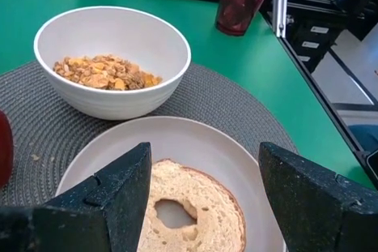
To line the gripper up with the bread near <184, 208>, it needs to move 0.9 cm left.
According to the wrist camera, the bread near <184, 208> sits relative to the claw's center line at 9.7 cm down.
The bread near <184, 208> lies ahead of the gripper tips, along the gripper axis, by 8.0 cm.
